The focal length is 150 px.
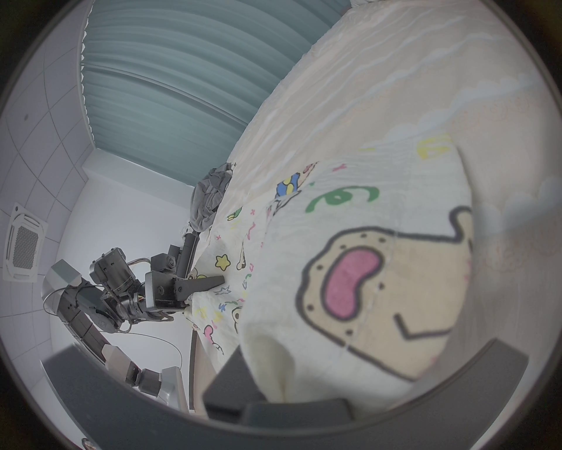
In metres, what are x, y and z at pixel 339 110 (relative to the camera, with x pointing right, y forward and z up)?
(0.070, 0.145, 0.135)

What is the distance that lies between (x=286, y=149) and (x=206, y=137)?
180.7 cm

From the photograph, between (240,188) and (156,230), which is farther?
(156,230)

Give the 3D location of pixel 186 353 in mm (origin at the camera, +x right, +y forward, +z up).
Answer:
(-1594, 1827, -2167)

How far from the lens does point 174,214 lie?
7.376 feet

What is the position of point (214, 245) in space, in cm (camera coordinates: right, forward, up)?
(-10.8, 23.8, -3.3)

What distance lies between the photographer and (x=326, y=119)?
16.4 cm

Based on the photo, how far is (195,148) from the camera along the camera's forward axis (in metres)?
1.692

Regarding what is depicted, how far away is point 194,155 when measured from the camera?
178.7cm

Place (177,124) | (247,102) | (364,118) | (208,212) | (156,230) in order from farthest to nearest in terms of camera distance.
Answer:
(156,230)
(177,124)
(247,102)
(208,212)
(364,118)

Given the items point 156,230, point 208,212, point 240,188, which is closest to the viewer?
point 240,188

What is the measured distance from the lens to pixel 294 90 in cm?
35.2

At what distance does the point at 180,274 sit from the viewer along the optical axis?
6.787 feet

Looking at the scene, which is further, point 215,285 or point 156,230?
point 156,230

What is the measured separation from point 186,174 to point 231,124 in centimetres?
132.9

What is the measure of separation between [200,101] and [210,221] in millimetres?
1346

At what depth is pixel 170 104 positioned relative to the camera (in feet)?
3.590

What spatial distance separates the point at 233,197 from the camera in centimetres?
48.3

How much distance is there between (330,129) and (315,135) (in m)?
0.027

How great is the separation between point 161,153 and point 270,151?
7.906 ft

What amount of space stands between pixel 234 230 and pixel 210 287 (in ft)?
0.333

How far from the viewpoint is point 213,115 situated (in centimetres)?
127.0

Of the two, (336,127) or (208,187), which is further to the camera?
(208,187)
